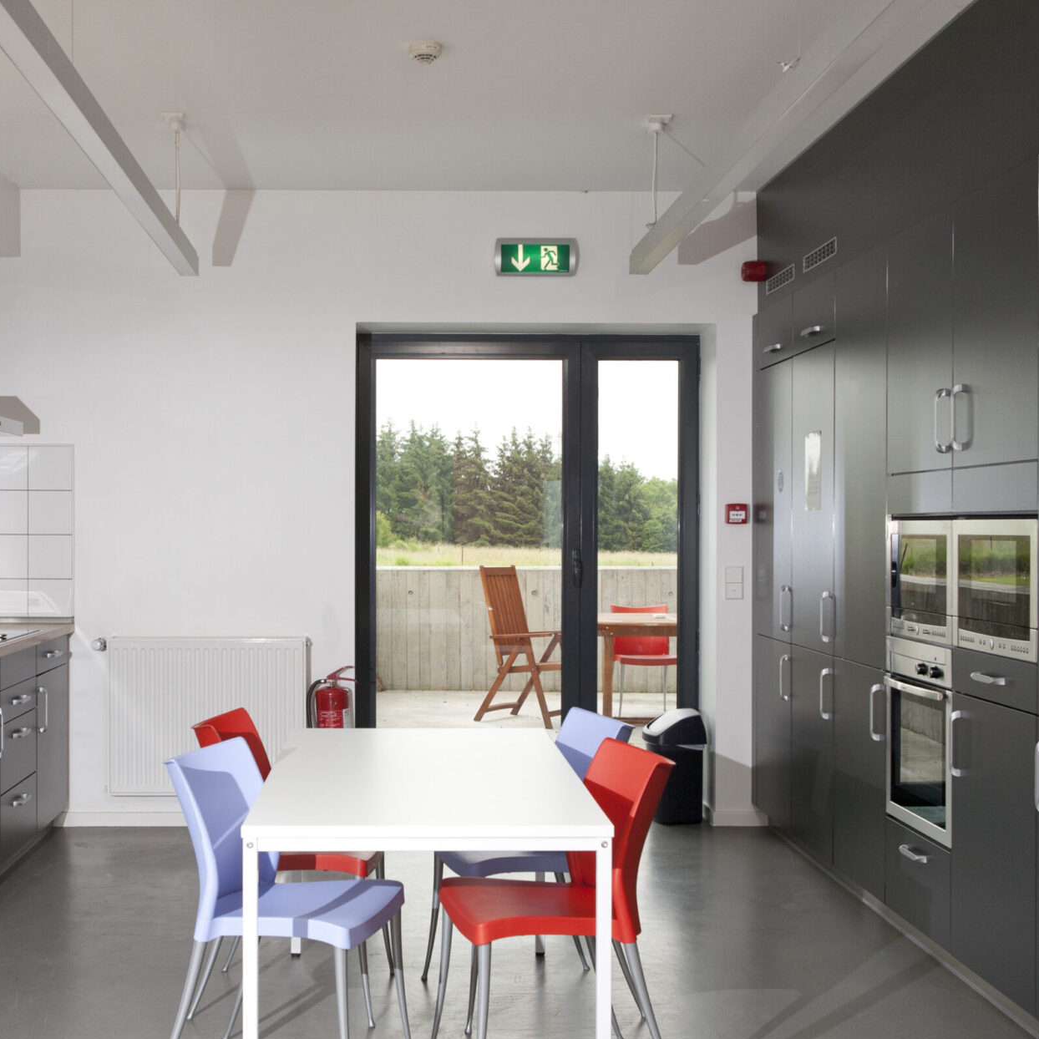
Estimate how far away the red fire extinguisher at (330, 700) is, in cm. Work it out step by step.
Opposite edges: (340, 667), (340, 728)
Real size ≈ 29.5 cm
Size in pixels = 728 − 667 = 61 px
Focal length ≈ 1080 px
Depth = focal length × real size ÷ size in pixels = 1080 × 29.5 ÷ 61 = 522.3 cm
